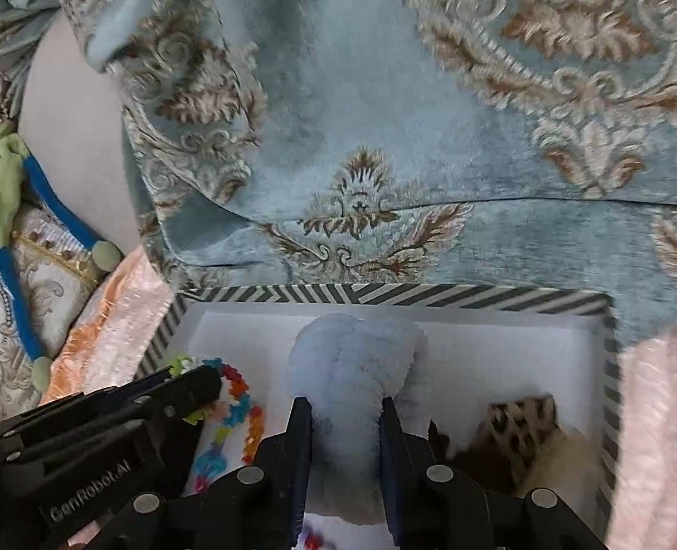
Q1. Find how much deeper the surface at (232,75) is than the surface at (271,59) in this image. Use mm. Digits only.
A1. 50

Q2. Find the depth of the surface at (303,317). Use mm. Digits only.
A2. 247

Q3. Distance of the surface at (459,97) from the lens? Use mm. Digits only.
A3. 186

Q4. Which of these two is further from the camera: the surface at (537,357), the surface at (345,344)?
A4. surface at (537,357)

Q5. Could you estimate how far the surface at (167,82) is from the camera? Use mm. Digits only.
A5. 259

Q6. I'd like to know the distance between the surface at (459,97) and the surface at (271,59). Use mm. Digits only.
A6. 134

